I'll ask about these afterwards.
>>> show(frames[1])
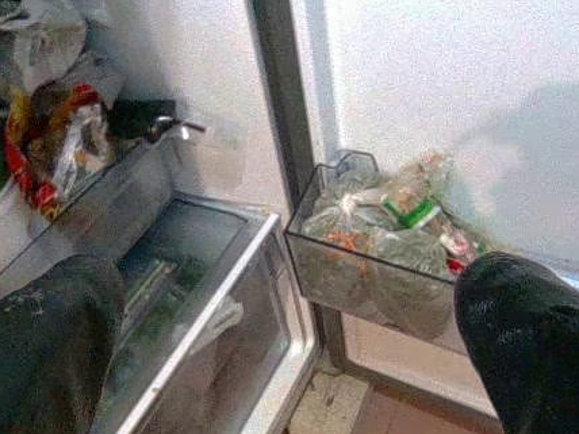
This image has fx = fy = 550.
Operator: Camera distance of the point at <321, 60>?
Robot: 45.8 cm
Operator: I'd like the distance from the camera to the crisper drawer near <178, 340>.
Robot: 54.5 cm
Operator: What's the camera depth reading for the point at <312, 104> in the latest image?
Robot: 48.2 cm
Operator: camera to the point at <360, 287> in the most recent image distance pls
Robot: 45.5 cm
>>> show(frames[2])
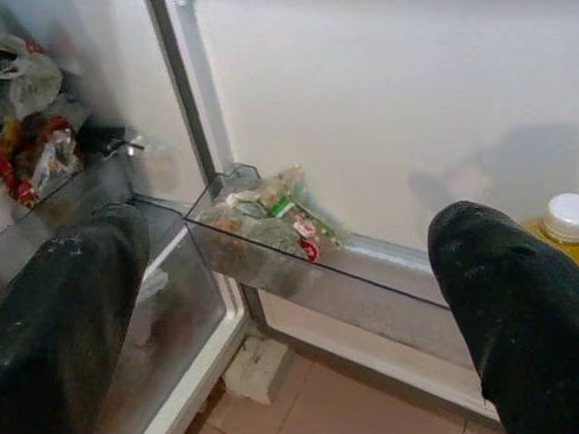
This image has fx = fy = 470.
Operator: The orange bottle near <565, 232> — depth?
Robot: 31.7 cm
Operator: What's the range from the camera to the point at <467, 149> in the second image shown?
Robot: 43.4 cm
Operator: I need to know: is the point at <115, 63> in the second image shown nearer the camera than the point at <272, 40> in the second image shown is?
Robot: No
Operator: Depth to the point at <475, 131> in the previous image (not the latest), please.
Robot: 43.9 cm
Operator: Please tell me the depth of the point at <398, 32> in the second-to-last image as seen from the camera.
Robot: 41.8 cm
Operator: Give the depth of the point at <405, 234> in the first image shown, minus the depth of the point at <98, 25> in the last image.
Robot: -11.1 cm
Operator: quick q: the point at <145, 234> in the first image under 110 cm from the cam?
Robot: Yes
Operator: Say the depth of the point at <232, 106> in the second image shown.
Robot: 55.3 cm
